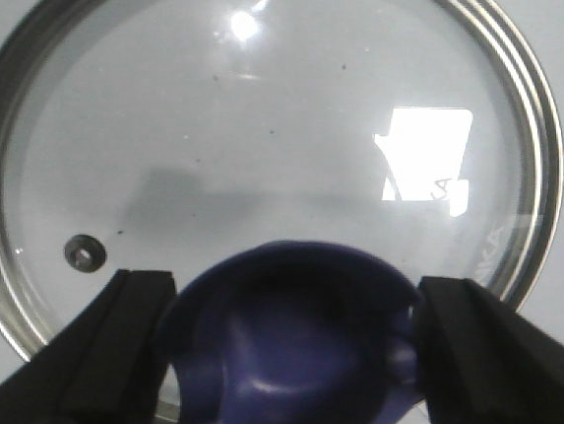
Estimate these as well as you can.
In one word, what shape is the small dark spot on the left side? Round
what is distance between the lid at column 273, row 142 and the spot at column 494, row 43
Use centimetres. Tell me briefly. That's roughly 7 cm.
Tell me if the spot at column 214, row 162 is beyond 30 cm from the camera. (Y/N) N
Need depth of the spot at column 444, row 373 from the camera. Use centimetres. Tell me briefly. I'd say 9 cm.
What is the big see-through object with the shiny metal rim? A glass lid
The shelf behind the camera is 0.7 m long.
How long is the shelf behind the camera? The shelf is 0.7 m long.
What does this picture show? A shiny purple object is held between two dark gripper fingers above a clear glass lid with a metal rim.
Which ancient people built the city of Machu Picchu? The Incas
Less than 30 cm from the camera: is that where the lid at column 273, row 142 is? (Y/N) Y
